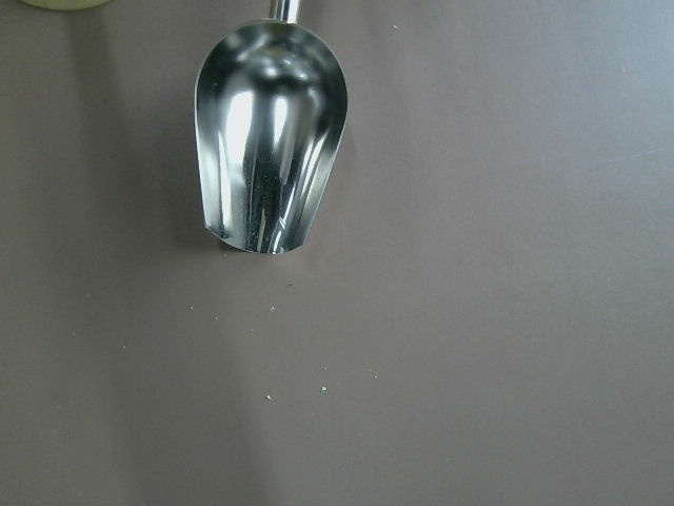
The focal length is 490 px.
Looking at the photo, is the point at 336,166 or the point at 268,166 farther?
the point at 336,166

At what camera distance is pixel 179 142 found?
346mm

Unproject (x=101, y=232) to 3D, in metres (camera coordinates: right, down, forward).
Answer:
(-0.167, -0.013, 0.343)

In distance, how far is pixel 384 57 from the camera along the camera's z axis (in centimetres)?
35.3

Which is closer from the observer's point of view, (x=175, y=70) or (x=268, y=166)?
(x=268, y=166)

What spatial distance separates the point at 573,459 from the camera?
1.178 feet

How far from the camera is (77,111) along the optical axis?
13.47 inches

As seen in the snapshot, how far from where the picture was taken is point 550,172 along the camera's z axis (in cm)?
35.9

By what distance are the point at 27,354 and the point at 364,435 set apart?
244 millimetres

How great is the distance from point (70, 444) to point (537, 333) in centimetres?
34.4

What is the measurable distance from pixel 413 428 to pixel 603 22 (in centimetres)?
33.1

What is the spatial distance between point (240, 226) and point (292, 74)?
0.105 metres

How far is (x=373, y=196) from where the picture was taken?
1.155 feet

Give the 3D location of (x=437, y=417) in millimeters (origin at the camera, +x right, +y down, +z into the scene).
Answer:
(72, 121, 354)

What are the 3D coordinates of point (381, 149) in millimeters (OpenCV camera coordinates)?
(31, -74, 352)

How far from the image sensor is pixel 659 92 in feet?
1.190

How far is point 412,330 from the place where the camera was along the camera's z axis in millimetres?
353

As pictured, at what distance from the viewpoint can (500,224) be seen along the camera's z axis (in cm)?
35.7

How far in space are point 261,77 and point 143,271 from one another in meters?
0.157

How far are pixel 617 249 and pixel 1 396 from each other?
455 mm
